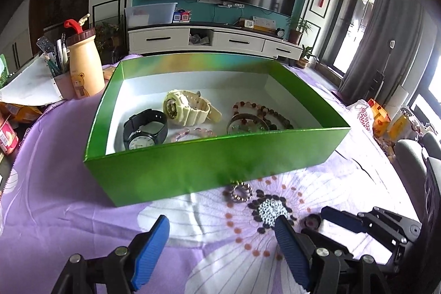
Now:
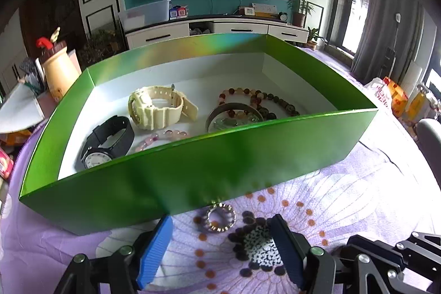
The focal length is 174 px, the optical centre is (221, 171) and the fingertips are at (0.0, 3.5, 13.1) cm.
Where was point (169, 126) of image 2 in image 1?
[197, 125]
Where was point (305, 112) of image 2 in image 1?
[297, 126]
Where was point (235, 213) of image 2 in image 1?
[251, 190]
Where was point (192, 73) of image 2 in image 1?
[210, 84]
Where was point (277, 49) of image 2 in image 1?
[278, 72]
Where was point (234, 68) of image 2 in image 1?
[243, 84]
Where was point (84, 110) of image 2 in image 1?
[118, 99]
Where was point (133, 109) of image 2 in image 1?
[167, 106]
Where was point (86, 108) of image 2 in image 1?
[120, 98]
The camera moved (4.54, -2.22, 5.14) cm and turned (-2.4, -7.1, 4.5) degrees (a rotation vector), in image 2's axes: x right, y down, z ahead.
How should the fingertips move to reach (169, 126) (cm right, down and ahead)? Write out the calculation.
Same point in image 1: (197, 125)
Lens distortion: small
Without the rotation = (197, 125) rotated by (2.4, 7.1, -4.5) degrees = (215, 119)
Shift in x = 215 - 169 = 46 px
Pixels from centre = 215 - 221 = -6 px
Depth = (focal length * move right - pixels from centre * move ahead) / shift = (174 * 4.54 - (-6) * 5.14) / 46 = (789.96 - (-30.84)) / 46 = 820.8 / 46 = 17.8 cm
Right of the camera ≈ -5.6 cm
Down from the camera ≈ -4.8 cm
From the fingertips = (right, down, depth) - fingertips = (-5.6, -4.8, 17.8) - (0.0, 3.5, 13.1) = (-5.6, -8.3, 4.7) cm
Between the fingers? no
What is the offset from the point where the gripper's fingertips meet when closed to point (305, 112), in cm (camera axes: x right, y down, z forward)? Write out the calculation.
Same point in image 1: (297, 126)
Lens distortion: too large to triangulate
Estimated depth ≈ 18.9 cm
Right of the camera ≈ 10.5 cm
Down from the camera ≈ -7.3 cm
From the fingertips = (right, down, depth) - fingertips = (10.5, -7.3, 18.9) - (0.0, 3.5, 13.1) = (10.5, -10.8, 5.8) cm
Between the fingers? no
